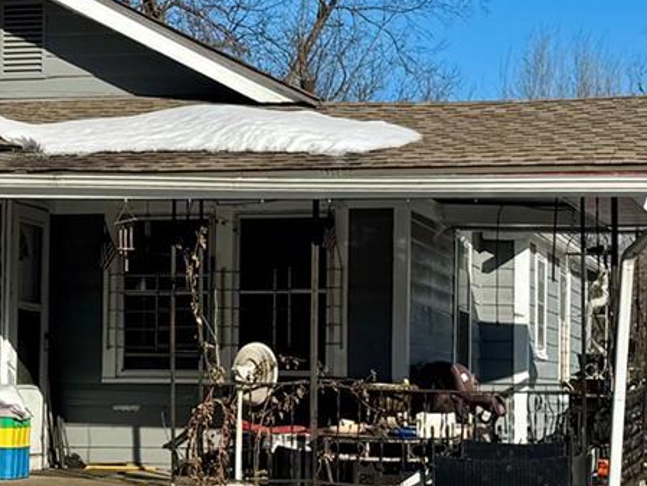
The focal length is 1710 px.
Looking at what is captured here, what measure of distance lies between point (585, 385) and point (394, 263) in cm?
276

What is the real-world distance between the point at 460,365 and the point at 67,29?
5008 mm

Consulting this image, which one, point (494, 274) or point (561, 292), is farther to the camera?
point (561, 292)

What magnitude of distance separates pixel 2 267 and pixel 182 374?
192cm

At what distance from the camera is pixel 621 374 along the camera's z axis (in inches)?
489

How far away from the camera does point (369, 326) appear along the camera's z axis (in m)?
15.2

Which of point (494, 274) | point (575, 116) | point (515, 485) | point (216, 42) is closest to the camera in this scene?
point (515, 485)

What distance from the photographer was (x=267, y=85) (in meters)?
16.0

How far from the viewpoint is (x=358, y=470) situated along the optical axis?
44.2 ft

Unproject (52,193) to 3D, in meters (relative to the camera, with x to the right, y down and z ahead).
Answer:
(-2.11, -0.38, 13.21)

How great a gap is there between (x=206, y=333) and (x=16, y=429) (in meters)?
1.91

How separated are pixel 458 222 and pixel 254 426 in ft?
15.5

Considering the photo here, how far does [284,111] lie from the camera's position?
15724 millimetres

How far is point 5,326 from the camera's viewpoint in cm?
1465

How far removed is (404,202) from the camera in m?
15.1

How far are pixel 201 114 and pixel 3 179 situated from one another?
2602mm

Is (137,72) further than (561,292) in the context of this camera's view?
No

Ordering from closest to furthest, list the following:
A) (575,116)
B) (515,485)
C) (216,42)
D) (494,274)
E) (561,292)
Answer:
1. (515,485)
2. (575,116)
3. (494,274)
4. (561,292)
5. (216,42)

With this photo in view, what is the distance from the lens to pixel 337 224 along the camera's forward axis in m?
15.2

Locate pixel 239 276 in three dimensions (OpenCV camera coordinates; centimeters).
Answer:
(-75, 30, 1536)

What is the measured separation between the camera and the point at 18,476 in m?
14.2

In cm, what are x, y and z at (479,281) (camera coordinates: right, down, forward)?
(170, 43, 1899)

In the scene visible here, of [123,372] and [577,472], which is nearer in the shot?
[577,472]
